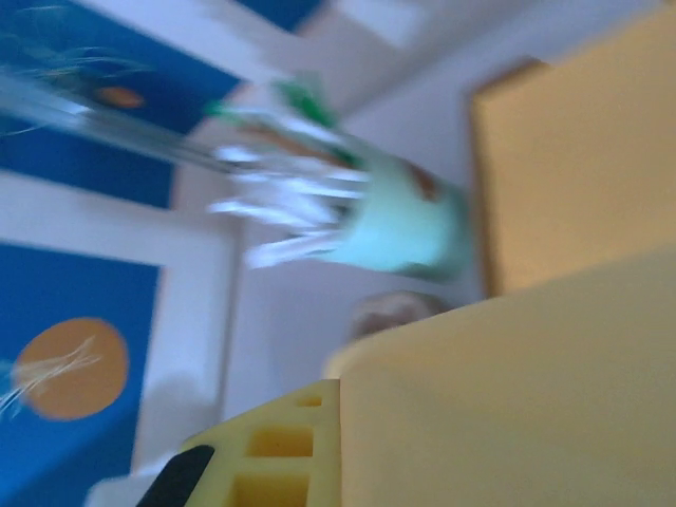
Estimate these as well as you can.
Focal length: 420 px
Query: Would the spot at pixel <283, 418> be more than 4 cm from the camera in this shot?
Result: yes
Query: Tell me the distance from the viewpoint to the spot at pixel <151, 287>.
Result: 76.7 cm
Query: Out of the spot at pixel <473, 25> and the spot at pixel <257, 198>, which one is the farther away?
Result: the spot at pixel <473, 25>
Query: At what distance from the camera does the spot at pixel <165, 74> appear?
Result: 61.5 cm
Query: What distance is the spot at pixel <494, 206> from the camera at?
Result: 35.1 cm
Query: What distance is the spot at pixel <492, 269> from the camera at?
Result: 34.0 cm
